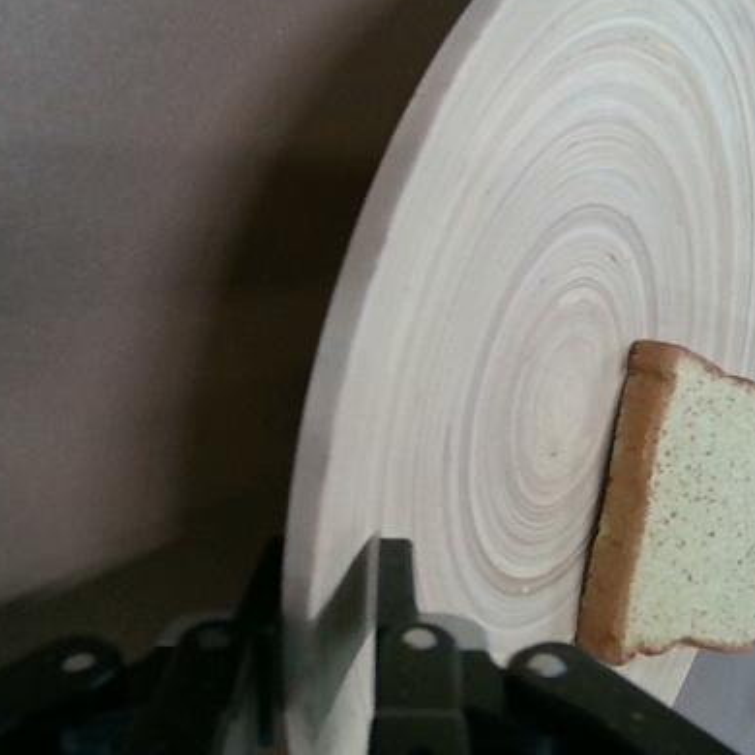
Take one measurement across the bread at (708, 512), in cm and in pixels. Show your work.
Physical size ≈ 10.4 cm
Opposite edges: (681, 644), (737, 377)
Size in the image = √((737 − 681)² + (644 − 377)²) = 273 px
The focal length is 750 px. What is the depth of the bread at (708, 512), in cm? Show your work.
Depth = focal length × physical size / size in the image = 750 × 10.4 / 273 = 28.6 cm
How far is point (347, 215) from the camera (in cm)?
18.2
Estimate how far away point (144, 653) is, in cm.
15.6
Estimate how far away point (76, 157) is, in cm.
13.1
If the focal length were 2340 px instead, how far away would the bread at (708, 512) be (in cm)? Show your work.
Depth = focal length × physical size / size in the image = 2340 × 10.4 / 273 = 89.1 cm
